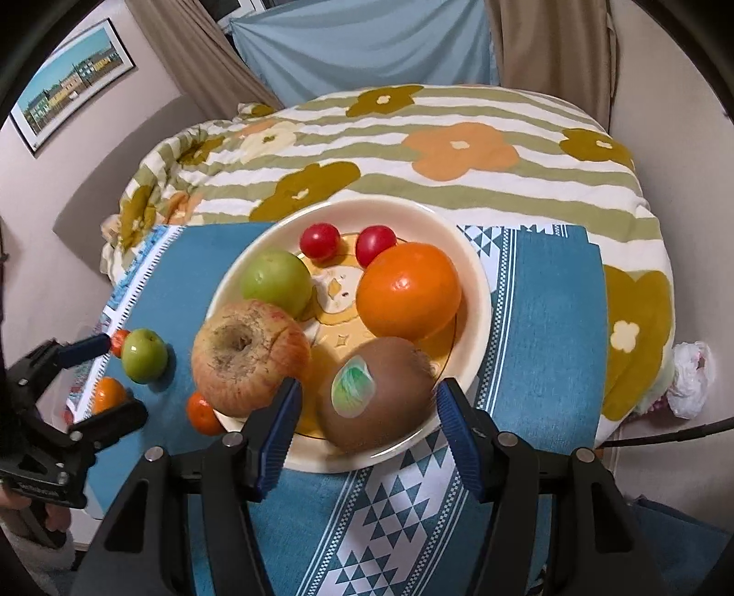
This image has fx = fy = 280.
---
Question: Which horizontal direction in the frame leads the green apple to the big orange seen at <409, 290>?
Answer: right

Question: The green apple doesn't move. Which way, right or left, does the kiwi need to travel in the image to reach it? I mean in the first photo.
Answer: left

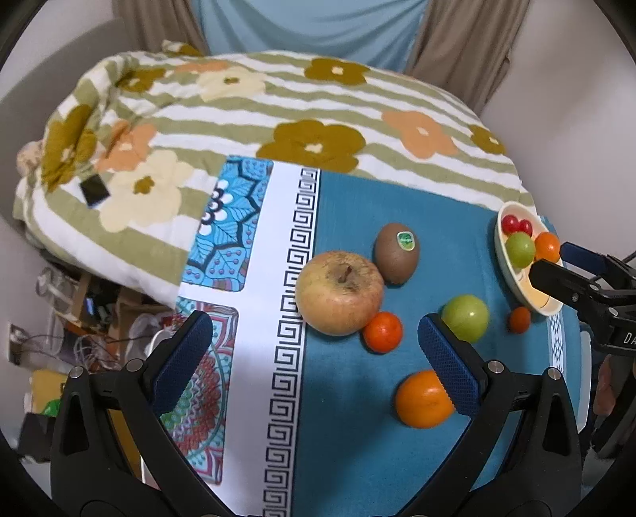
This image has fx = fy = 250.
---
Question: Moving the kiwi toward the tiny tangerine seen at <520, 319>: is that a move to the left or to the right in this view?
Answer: right

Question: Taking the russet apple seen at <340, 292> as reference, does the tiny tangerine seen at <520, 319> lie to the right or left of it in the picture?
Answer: right

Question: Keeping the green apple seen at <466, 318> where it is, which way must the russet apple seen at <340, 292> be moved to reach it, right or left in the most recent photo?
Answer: right

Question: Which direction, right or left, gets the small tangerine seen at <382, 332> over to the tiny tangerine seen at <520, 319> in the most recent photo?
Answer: right

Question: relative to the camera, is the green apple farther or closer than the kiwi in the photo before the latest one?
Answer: farther

